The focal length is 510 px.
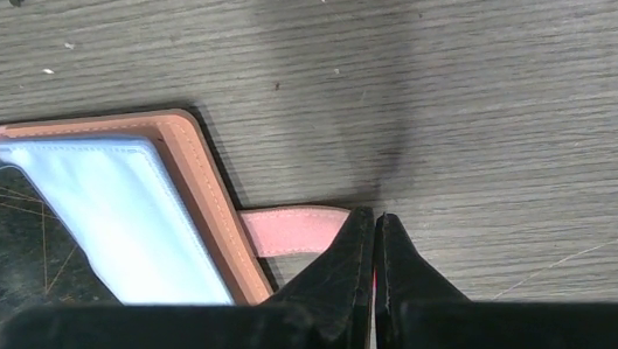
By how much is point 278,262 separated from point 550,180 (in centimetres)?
9.9

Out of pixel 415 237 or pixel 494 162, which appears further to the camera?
pixel 415 237

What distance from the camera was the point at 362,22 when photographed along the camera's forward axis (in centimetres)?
12.3

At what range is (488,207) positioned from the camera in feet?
0.508

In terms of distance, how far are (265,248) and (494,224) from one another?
0.079 m

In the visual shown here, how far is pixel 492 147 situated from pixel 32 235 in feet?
0.498

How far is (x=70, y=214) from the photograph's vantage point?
0.575ft

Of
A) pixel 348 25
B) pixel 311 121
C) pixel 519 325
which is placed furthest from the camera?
pixel 311 121

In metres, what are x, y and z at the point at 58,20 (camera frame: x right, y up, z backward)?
(-0.062, 0.039, -0.137)

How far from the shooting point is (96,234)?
0.180 m

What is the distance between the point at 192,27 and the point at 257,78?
0.067ft

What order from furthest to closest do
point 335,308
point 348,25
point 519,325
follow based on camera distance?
point 348,25, point 335,308, point 519,325

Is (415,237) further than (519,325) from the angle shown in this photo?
Yes

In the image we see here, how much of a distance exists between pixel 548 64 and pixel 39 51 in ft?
0.439

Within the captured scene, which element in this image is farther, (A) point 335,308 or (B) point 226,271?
(B) point 226,271

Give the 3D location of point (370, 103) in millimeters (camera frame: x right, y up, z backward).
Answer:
(17, 19, -137)

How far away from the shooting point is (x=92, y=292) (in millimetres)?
202

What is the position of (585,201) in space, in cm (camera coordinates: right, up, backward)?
(8.7, -0.9, -14.7)

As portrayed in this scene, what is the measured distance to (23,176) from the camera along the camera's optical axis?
6.57 inches

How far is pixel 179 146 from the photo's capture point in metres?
0.152

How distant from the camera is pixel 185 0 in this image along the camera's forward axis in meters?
0.127

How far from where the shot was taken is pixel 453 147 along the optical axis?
0.467 feet
